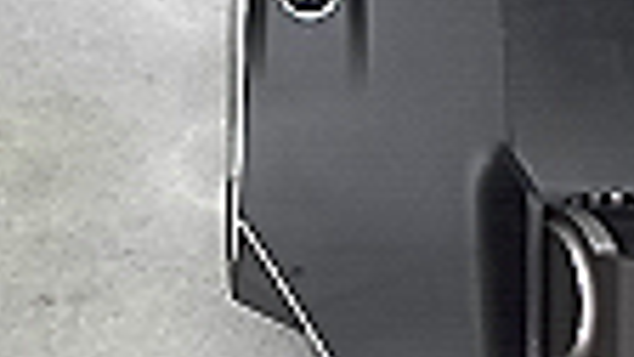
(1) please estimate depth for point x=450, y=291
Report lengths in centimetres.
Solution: Around 40.1 centimetres.
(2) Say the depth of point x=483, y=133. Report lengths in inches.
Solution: I'd estimate 16.7 inches.
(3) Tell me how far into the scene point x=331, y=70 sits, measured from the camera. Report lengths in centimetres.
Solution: I'd say 42.5 centimetres.
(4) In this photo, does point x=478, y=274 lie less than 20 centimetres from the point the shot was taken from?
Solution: no
